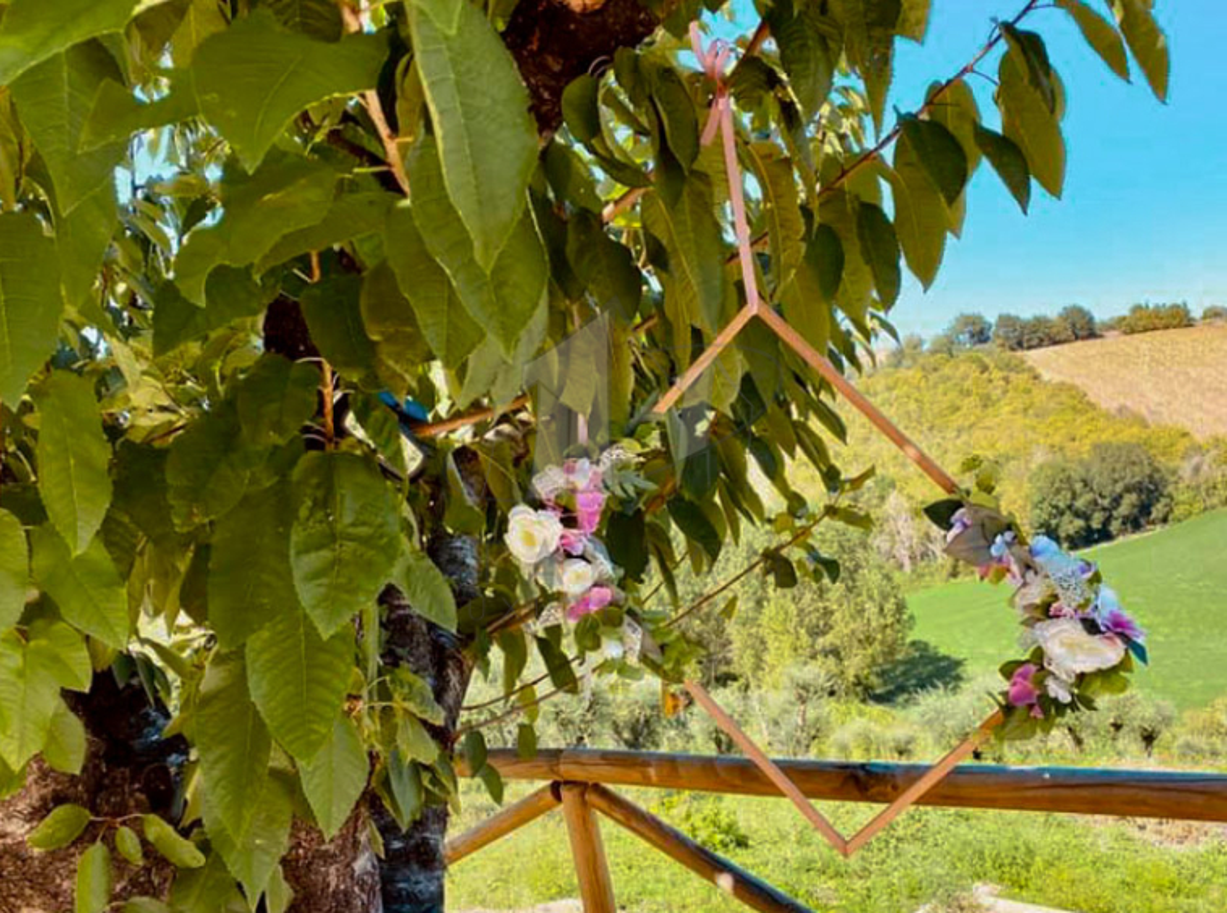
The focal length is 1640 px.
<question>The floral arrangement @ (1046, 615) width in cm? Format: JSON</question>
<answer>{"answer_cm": 15}</answer>
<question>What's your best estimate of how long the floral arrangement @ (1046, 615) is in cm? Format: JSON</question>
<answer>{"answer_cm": 26}</answer>
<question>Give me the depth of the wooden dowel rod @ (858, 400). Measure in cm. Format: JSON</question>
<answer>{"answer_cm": 173}</answer>
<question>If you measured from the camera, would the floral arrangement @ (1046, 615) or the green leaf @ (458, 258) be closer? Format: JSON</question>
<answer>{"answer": "green leaf"}</answer>
